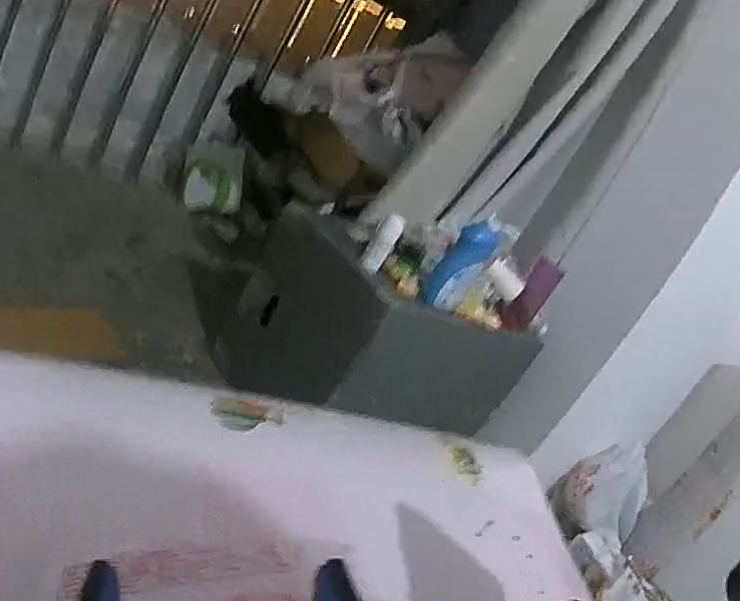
Euclidean the railing at pixel 58,39–the surface at 209,136: 0.72 metres
camera depth of the floor at pixel 74,243: 1.62 metres
distance from the grey box at pixel 359,351 to the floor at pixel 74,243: 0.99 metres
camera depth of the grey box at pixel 359,351: 1.11 metres
the surface at 586,477 distance from viewpoint: 1.65 metres
more distant: the surface at 593,579 or the railing at pixel 58,39: the railing at pixel 58,39
